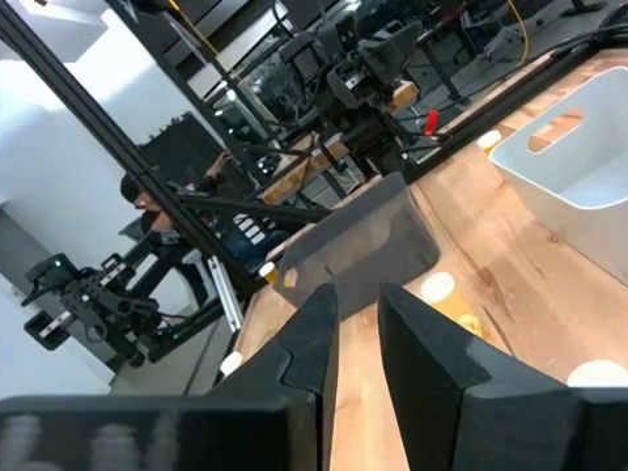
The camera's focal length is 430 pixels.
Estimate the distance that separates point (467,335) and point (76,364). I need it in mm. 4311 mm
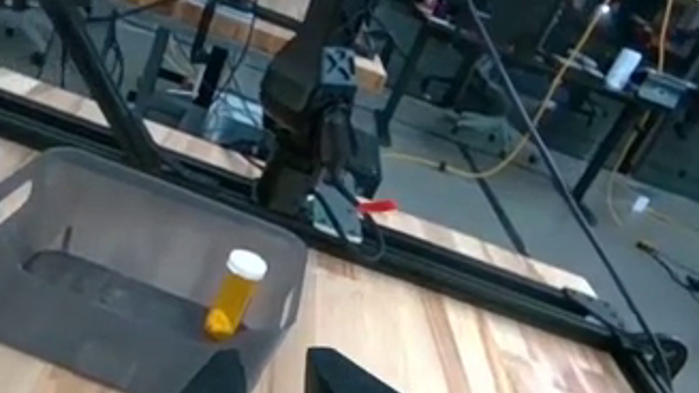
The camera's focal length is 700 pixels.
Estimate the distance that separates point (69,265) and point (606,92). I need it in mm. 4112 mm
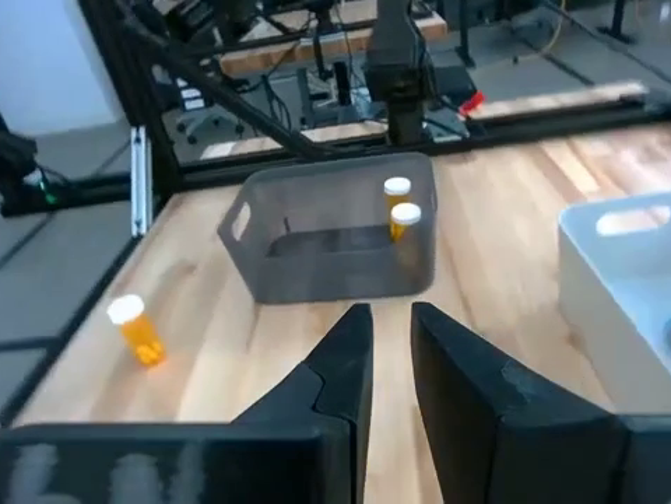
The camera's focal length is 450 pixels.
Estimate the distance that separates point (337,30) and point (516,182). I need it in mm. 1180 mm
